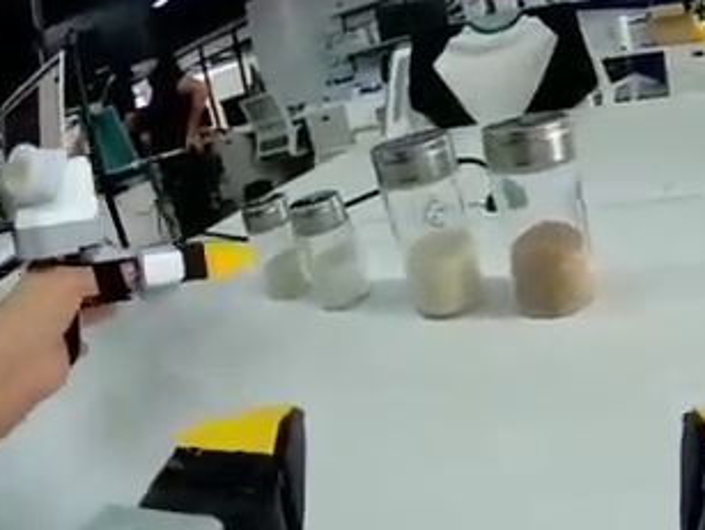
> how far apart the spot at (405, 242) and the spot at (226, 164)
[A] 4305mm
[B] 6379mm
A
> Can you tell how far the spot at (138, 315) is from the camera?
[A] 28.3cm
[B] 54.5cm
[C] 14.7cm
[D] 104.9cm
B
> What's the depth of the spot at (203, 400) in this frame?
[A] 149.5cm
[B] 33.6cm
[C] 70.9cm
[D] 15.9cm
B
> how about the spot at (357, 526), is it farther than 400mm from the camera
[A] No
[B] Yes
A
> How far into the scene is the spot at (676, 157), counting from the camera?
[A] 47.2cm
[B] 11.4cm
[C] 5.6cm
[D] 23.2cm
A
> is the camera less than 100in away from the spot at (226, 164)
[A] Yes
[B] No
B
